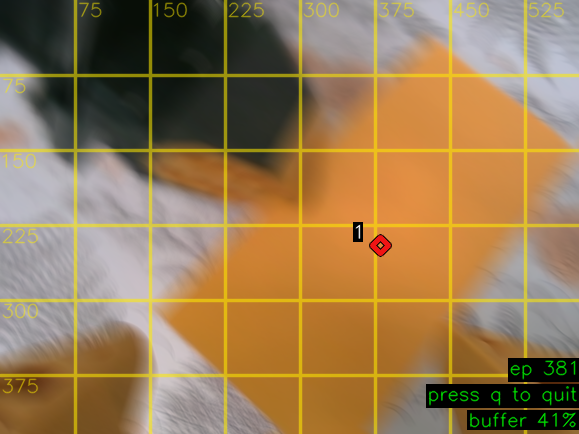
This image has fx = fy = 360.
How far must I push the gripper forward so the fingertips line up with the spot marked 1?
0.068 m

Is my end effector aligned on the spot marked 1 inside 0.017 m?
No

